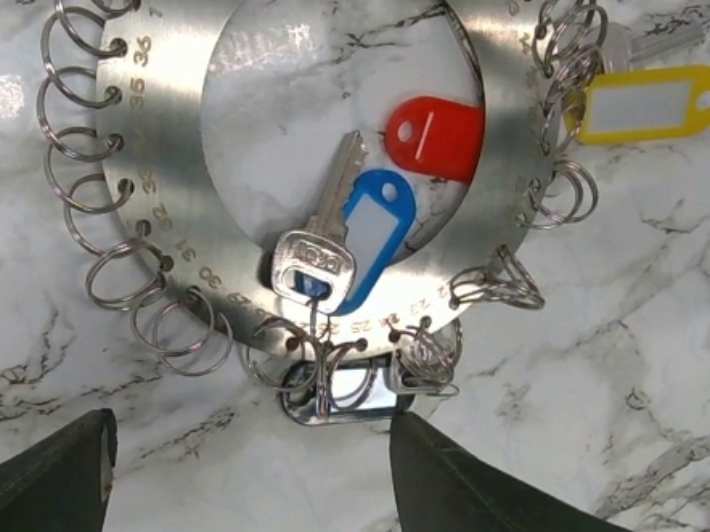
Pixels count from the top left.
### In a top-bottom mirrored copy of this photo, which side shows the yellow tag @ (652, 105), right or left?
right

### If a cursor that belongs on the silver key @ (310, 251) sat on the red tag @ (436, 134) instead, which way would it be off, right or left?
right

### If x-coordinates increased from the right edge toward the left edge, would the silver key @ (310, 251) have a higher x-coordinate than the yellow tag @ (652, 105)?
yes

